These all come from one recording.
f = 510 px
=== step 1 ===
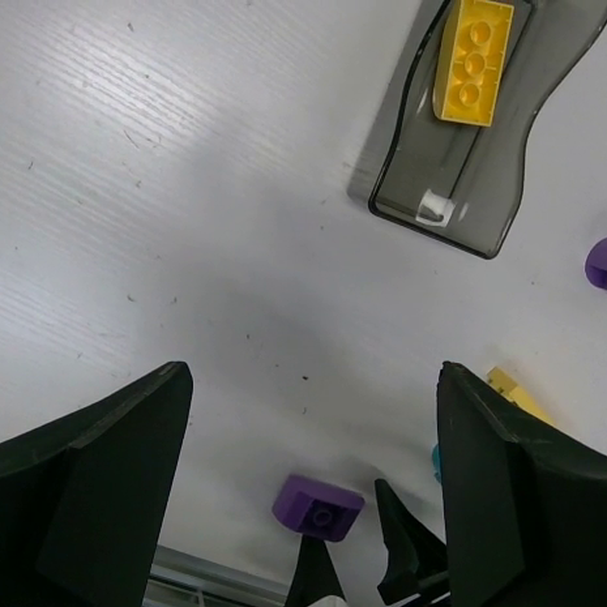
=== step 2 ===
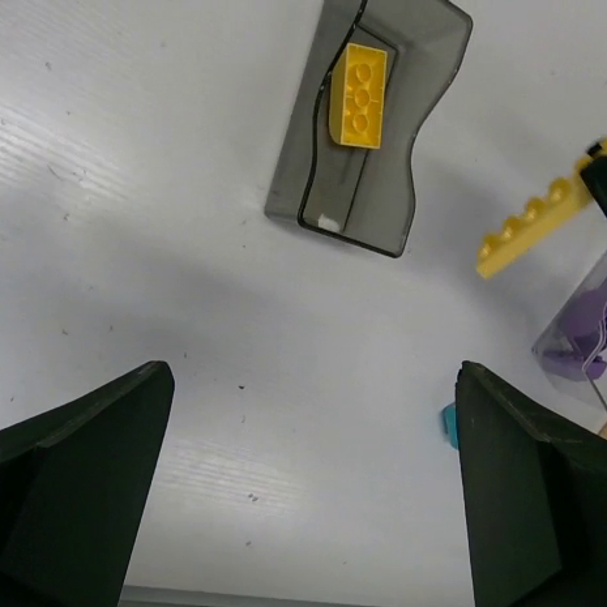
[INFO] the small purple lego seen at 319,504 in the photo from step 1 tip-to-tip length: 6 cm
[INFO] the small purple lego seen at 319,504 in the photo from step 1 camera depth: 36 cm
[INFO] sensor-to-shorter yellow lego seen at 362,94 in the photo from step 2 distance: 34 cm
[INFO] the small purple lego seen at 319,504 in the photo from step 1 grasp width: 4 cm
